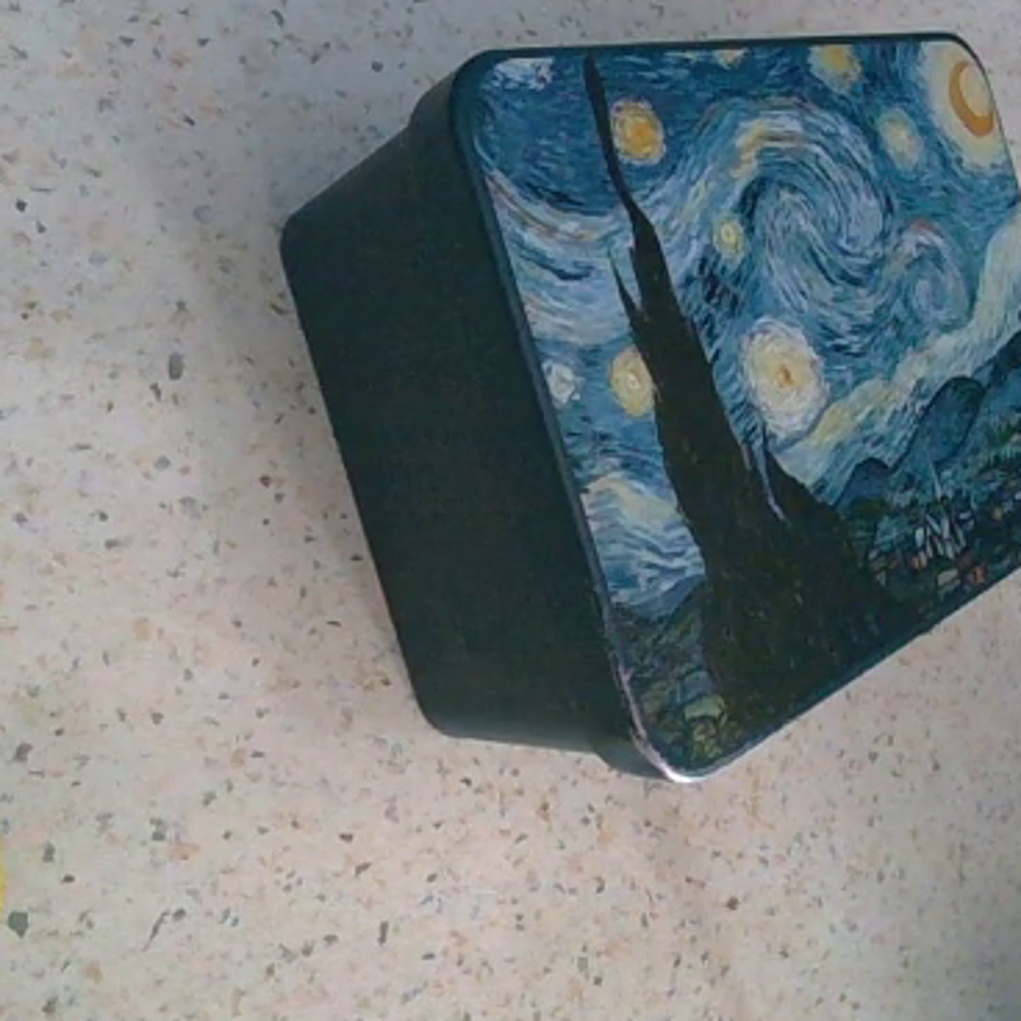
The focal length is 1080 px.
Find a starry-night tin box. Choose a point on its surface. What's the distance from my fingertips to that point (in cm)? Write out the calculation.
Where the fingertips would meet: at (522, 841), depth ≈ 9.3 cm
Starry-night tin box: at (786, 395), depth ≈ 21.1 cm
Forward = object depth - fingertip depth = 21.1 - 9.3 = 11.8 cm
Right of the fingertips ≈ 5.3 cm
Down from the fingertips ≈ -4.4 cm
Straight-line distance = √(forward² + right² + down²) = √(11.8² + 5.3² + (-4.4)²) = 13.7 cm
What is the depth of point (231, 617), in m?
0.217
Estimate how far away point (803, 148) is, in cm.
22.5
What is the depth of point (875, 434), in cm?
22.5
